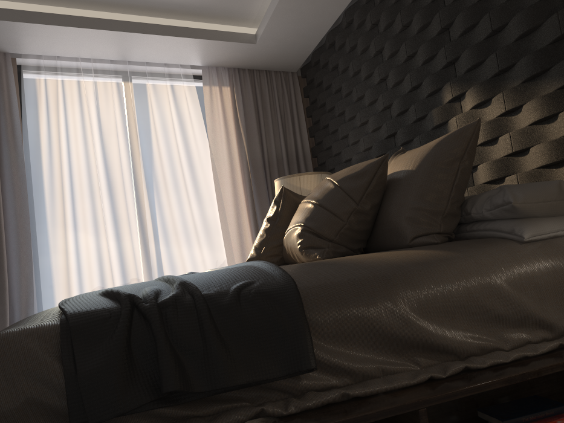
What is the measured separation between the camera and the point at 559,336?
157cm

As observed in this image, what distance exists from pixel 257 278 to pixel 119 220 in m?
3.21

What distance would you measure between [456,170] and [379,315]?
2.79 feet

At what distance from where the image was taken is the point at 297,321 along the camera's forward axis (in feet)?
4.45

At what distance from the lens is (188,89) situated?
16.1 ft

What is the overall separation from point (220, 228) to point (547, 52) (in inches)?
128

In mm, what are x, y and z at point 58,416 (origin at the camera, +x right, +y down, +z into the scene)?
(-486, 449, 1229)

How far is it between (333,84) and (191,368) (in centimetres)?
352

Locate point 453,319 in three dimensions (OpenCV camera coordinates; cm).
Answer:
(49, 32, 150)

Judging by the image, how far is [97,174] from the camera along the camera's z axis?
14.5 feet

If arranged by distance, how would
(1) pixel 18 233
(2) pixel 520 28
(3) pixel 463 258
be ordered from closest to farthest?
(3) pixel 463 258 → (2) pixel 520 28 → (1) pixel 18 233

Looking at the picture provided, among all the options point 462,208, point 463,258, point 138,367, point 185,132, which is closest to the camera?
point 138,367

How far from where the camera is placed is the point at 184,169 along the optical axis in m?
4.81

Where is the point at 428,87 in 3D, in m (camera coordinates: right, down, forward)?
(0.85, -0.73, 3.04)

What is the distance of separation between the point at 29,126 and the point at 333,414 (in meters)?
3.85

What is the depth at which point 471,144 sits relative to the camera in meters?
2.03

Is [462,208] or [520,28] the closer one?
[462,208]

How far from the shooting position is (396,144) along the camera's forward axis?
3.57 metres

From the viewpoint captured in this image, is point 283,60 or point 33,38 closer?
point 33,38

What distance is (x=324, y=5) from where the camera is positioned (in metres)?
3.97

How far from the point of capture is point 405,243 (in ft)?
6.55

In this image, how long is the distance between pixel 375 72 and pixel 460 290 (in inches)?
98.0

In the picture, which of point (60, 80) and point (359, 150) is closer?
point (359, 150)
